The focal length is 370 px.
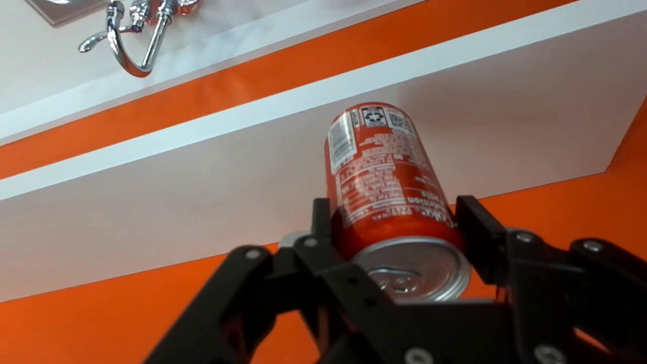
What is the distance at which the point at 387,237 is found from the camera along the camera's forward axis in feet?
0.44

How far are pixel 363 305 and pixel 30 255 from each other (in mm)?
494

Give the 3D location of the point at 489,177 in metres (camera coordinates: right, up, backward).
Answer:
(0.159, 0.000, -0.362)

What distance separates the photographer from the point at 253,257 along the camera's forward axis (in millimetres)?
115

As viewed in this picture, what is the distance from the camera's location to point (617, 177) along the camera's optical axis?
36.7 cm

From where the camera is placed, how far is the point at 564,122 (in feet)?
0.98

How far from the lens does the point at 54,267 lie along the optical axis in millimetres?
462

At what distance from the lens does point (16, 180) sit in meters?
0.34

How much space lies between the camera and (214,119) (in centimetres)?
29.3

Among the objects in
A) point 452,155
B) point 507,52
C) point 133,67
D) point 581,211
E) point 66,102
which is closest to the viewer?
point 507,52

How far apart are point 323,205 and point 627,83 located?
25.7 centimetres

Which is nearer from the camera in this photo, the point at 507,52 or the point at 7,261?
the point at 507,52

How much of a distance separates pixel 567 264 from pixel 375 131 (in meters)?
0.10

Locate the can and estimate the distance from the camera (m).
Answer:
(387, 167), 0.161 m

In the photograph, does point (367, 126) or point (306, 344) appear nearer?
point (367, 126)

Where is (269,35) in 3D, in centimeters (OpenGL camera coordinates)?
(-11.0, 27.4, -70.9)

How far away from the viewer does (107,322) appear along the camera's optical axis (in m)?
0.47

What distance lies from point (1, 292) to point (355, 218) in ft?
2.02
